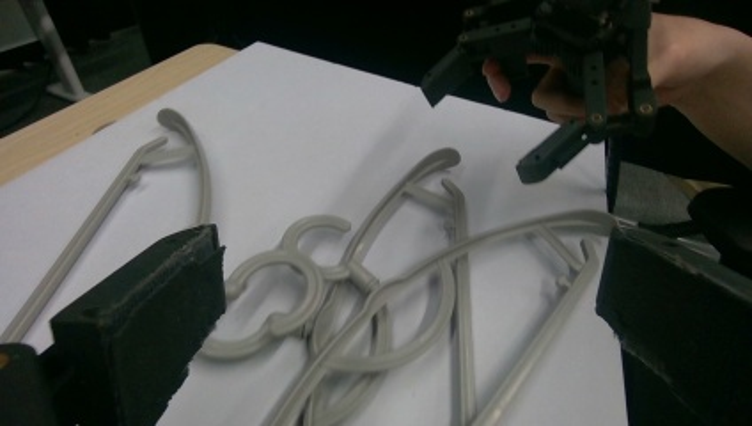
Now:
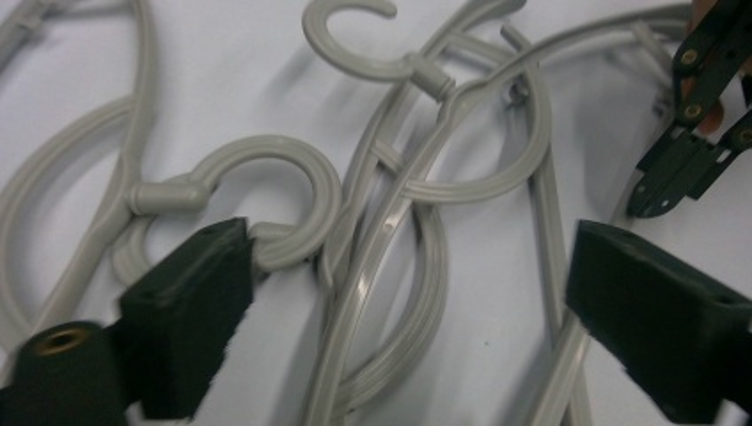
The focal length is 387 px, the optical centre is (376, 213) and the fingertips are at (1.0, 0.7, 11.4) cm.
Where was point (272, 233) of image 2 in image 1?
[278, 316]
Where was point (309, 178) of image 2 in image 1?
[305, 280]
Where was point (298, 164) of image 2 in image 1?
[299, 271]
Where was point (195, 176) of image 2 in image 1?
[234, 276]
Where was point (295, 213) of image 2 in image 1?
[290, 306]
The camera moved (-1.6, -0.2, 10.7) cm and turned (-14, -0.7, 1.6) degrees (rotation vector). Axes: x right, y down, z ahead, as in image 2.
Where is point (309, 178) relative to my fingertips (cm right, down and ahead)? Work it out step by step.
In image 1: (305, 280)
Lens distortion: small, but there's too little parallax to triangulate reliably
Depth by eye ≈ 17.6 cm
Right of the camera = (x - centre x) * depth / focal length = (309 - 376) * 17.6 / 387 = -3.0 cm
Down from the camera = (y - centre y) * depth / focal length = (178 - 213) * 17.6 / 387 = -1.6 cm
From the fingertips = (right, down, depth) - fingertips = (-3.0, -1.6, 17.6) - (1.0, 0.7, 11.4) = (-4.0, -2.3, 6.2) cm
Would the fingertips close on that exact spot? no
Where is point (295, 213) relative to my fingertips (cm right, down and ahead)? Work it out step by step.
In image 1: (290, 306)
Lens distortion: small
Corrected for the turn = (290, 306) rotated by (14, 0.7, -1.6) degrees = (299, 212)
Shift in x = 299 - 295 = 4 px, too small to triangulate
Depth by eye ≈ 17.8 cm
Right of the camera = (x - centre x) * depth / focal length = (295 - 376) * 17.8 / 387 = -3.7 cm
Down from the camera = (y - centre y) * depth / focal length = (213 - 213) * 17.8 / 387 = 0.0 cm
From the fingertips = (right, down, depth) - fingertips = (-3.7, 0.0, 17.8) - (1.0, 0.7, 11.4) = (-4.7, -0.7, 6.4) cm
Would the fingertips close on that exact spot? no
